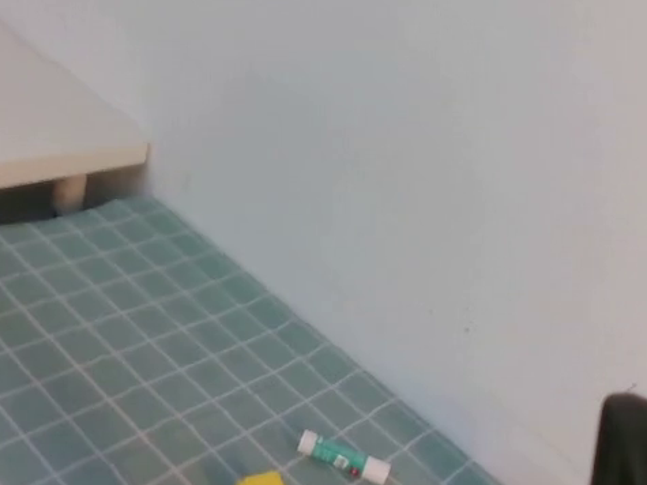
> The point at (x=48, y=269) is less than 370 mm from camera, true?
no
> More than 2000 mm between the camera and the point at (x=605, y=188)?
no
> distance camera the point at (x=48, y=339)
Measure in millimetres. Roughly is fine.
770 mm
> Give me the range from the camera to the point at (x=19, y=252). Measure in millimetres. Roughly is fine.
867 mm
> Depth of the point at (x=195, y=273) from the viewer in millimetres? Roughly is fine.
923 mm
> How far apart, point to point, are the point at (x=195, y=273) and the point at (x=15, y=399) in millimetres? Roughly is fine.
269 mm
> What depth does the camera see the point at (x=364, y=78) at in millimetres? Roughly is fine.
787 mm
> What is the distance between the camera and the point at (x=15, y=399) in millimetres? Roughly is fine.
701 mm
